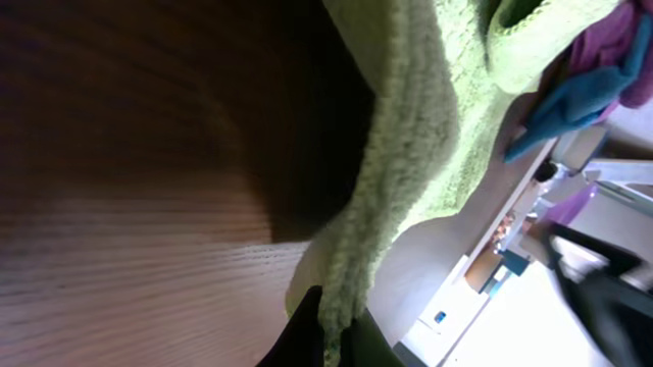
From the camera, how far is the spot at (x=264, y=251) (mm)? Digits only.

133

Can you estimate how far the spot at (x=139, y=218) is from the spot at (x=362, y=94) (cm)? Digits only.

8.4

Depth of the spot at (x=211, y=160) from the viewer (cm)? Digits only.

8.8

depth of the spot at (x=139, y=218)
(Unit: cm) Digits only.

8.1

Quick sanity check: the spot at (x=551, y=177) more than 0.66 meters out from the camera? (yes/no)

Yes

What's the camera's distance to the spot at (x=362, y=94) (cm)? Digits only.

12.3

